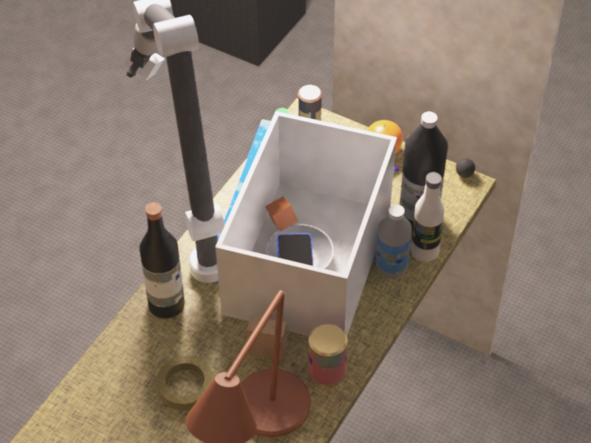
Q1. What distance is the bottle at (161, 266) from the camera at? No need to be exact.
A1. 8 feet

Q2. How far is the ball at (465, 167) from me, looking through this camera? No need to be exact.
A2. 9 feet

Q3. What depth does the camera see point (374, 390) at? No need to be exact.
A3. 12 feet

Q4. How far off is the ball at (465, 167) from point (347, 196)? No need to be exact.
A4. 1 foot

